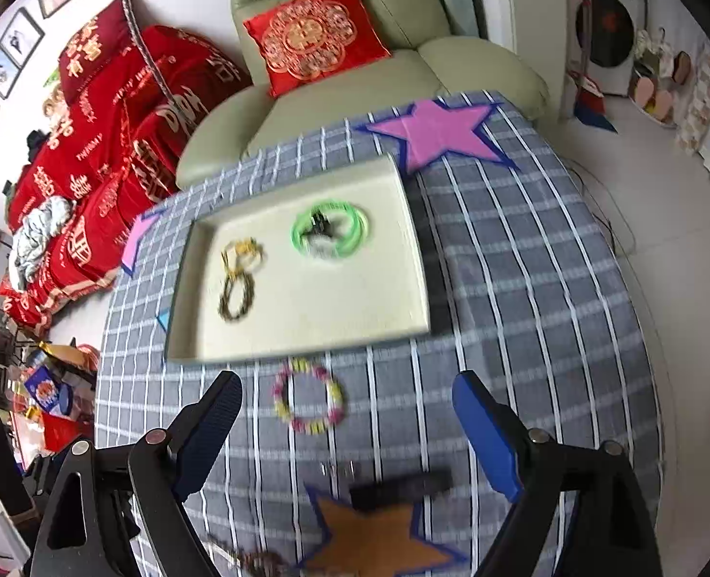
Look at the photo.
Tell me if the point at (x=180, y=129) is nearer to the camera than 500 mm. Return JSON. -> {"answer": false}
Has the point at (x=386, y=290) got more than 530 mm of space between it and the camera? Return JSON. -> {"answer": false}
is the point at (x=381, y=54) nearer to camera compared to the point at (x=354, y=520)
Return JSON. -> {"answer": false}
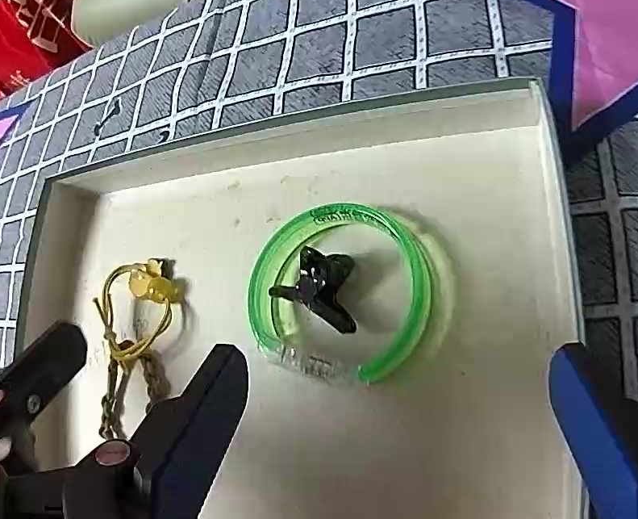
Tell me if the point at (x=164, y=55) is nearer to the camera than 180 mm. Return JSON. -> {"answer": false}
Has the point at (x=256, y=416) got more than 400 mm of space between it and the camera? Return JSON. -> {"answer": false}
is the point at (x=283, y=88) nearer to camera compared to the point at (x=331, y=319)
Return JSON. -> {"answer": false}
